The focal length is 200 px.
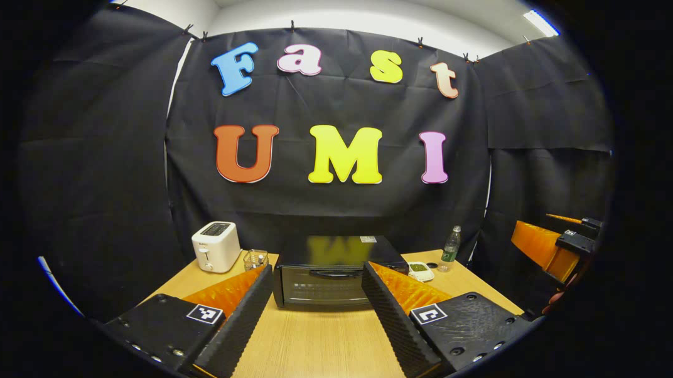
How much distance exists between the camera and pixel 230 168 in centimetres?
80.1

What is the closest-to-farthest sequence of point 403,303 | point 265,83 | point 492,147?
1. point 403,303
2. point 265,83
3. point 492,147

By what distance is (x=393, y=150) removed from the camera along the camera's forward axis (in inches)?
35.83

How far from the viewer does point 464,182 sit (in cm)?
94.0

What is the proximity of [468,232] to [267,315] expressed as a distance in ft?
3.61

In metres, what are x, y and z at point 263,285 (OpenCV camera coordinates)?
(-0.048, 0.075, 0.115)

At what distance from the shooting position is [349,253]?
1.598 ft

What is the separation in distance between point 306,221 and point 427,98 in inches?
36.56

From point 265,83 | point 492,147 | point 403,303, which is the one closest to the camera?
point 403,303

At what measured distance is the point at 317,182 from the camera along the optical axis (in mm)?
883

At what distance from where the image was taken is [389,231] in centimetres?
91.8

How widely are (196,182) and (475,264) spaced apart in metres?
1.63

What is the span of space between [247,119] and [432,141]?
0.90 m

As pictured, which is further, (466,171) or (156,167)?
(466,171)

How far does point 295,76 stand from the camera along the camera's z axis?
79.2 cm

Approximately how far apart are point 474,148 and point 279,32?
4.280 ft

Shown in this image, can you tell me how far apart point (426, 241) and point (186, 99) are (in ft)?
4.73

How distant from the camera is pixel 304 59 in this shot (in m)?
0.79

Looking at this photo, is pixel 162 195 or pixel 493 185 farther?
pixel 493 185

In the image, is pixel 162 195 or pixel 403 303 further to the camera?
pixel 162 195

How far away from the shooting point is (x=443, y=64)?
87.4 cm

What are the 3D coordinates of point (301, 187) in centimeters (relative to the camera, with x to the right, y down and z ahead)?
(-15.5, -0.6, 86.7)

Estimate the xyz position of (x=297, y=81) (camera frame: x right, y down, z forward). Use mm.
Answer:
(-176, -571, 798)
